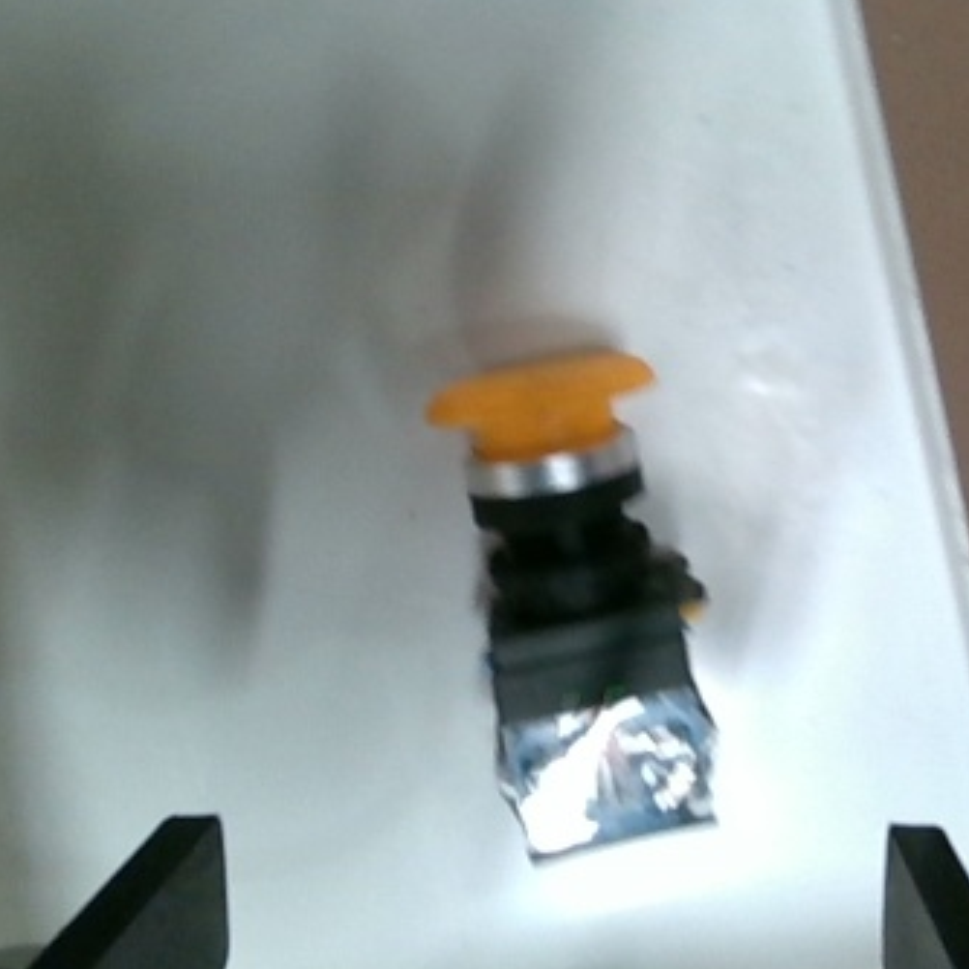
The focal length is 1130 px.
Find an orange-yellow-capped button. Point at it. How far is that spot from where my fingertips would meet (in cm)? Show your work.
Where the fingertips would meet: pixel (565, 851), depth ≈ 16.4 cm
Orange-yellow-capped button: pixel (526, 410), depth ≈ 19.2 cm
Forward = object depth - fingertip depth = 19.2 - 16.4 = 2.8 cm
Right of the fingertips ≈ -0.9 cm
Down from the fingertips ≈ -6.5 cm
Straight-line distance = √(forward² + right² + down²) = √(2.8² + (-0.9)² + (-6.5)²) = 7.1 cm
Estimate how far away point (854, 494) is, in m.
0.216
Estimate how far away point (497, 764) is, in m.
0.203
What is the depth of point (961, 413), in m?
0.226
